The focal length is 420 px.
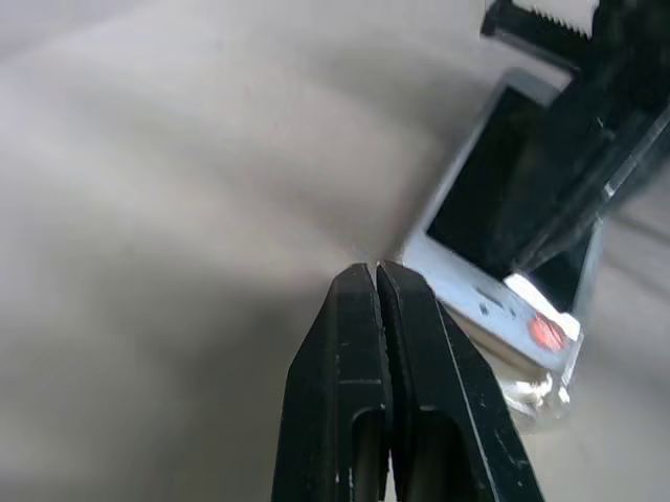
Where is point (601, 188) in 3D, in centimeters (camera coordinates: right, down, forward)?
(6.7, -1.6, 10.3)

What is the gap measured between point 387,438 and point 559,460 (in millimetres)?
66

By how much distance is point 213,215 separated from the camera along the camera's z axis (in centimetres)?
12.2

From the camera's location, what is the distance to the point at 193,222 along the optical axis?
11.9 centimetres

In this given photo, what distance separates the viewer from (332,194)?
0.441 feet

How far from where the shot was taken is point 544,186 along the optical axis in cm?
10.9

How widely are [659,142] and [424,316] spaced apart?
8.2 centimetres

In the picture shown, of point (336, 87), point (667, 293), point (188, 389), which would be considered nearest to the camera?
point (188, 389)

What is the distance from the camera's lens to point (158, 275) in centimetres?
10.6

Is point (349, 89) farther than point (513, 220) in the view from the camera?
Yes

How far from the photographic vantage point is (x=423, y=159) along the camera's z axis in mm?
155

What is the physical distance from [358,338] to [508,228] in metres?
0.07

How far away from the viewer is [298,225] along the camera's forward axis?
0.12 meters

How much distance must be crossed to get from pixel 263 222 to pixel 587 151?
90 mm

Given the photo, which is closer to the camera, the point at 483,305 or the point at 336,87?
the point at 483,305

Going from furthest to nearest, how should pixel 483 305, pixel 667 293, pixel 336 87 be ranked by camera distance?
pixel 336 87
pixel 667 293
pixel 483 305

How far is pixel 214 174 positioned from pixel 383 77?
0.09 meters

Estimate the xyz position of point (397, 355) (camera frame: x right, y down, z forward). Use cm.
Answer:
(1.0, 1.6, 6.4)

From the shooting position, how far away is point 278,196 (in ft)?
0.43

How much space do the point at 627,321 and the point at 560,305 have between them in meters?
0.03

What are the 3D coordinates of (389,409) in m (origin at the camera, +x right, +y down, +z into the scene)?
(0.008, 0.022, 0.057)

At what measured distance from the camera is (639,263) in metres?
0.14
